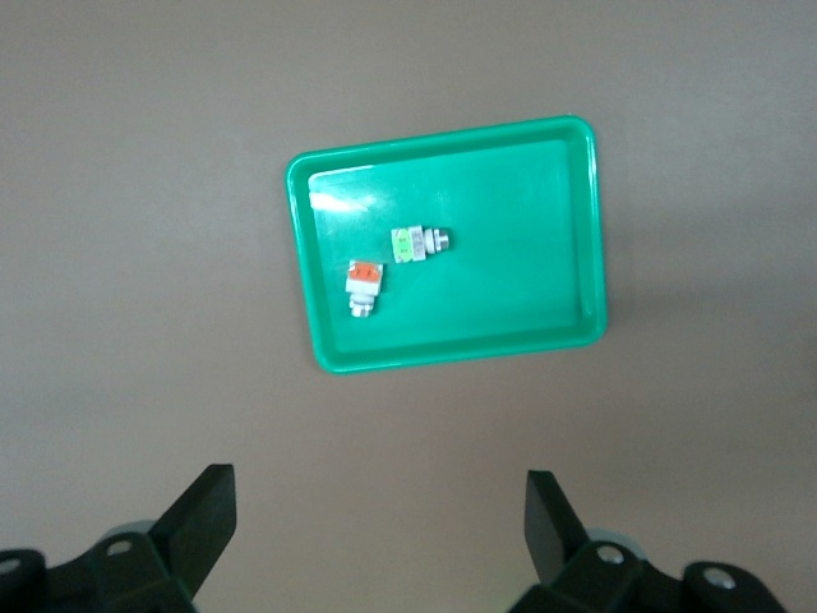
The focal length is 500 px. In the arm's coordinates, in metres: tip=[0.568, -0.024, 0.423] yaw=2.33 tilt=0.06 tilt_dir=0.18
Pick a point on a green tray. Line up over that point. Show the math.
Green tray: pixel (517, 284)
Where the gripper would land: (415, 315)
Gap right in the picture ≈ 0.121 m
Gap up in the picture ≈ 0.036 m
Picture right, in the arm's axes = (cos(yaw), sin(yaw)) = (cos(2.33), sin(2.33)) = (-0.688, 0.725)
Picture up, in the arm's axes = (-sin(yaw), cos(yaw)) = (-0.725, -0.688)
Move = gap right * picture right + gap up * picture up = 0.121 * (-0.688, 0.725) + 0.036 * (-0.725, -0.688) = (-0.109, 0.063) m
Target = tip + move = (0.568, -0.024) + (-0.109, 0.063) = (0.459, 0.039) m
Length of the move = sqrt((-0.109)^2 + 0.063^2) = 0.126 m
Lined up already (within 0.02 m)? 0.126 >= 0.02, so no
